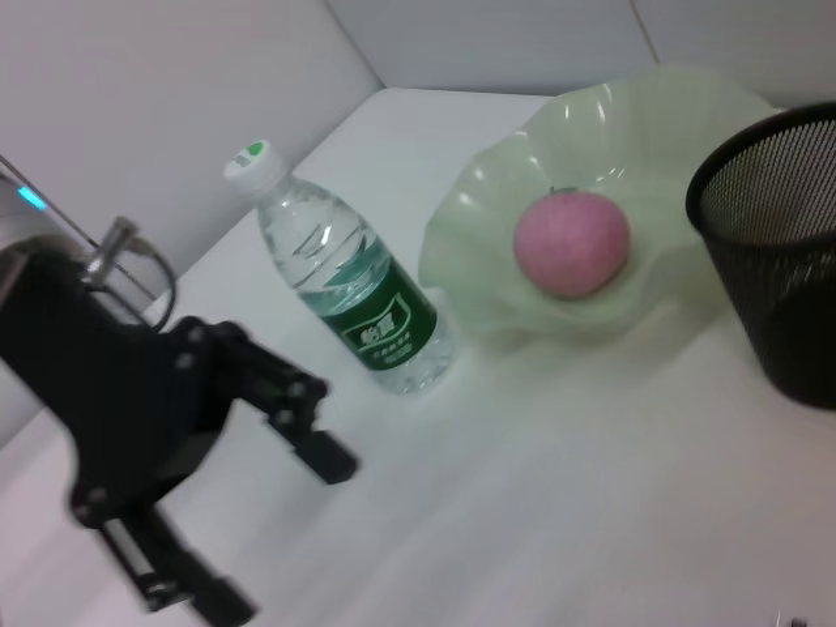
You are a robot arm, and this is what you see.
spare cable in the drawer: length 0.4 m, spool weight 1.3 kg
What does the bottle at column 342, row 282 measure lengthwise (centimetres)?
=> 18.0 centimetres
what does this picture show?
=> A black gripper over a white surface with a bottled drink, a pale green bowl with a pink fruit in it, and a black mesh container.
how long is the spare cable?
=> 0.4 m
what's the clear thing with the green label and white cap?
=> It's a plastic bottle of clear liquid, most likely water.
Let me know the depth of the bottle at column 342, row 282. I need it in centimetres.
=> 44.5 centimetres
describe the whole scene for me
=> A black gripper reaches in from the left over a white surface. A clear plastic bottle with a green label stands near a pale green wavy-edged bowl holding a round pink fruit. A black mesh container is partly in view at the right edge.
